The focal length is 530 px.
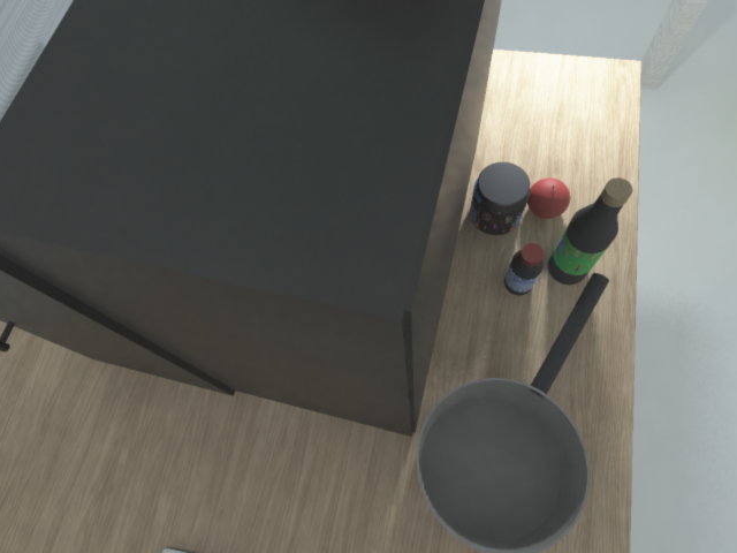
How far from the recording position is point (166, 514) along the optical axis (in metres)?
0.746

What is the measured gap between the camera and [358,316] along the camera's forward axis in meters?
0.265

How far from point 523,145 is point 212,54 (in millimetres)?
708

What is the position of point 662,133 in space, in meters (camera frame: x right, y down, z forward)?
(1.076, -0.525, 1.963)

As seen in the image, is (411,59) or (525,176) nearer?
(411,59)

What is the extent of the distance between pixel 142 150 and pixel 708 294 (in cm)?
187.4

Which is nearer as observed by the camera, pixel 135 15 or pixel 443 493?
pixel 135 15

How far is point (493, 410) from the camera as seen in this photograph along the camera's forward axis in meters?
0.759

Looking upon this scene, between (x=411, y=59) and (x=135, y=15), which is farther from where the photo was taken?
(x=135, y=15)

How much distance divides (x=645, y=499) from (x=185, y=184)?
5.422 ft

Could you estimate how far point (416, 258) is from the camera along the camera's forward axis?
0.265m

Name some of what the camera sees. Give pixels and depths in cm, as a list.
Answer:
- pot [509, 454]: 73.6 cm
- jar [500, 198]: 78.3 cm
- bottle [589, 234]: 68.9 cm

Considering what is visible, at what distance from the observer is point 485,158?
92.5 cm

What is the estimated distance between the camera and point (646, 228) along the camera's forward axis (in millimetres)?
1825

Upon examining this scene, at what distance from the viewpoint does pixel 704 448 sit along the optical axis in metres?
1.551

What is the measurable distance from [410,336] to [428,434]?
0.500 metres

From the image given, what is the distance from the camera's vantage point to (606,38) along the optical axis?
215.2 centimetres

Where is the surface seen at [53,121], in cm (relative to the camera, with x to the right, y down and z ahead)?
(-19.3, -9.5, 32.0)
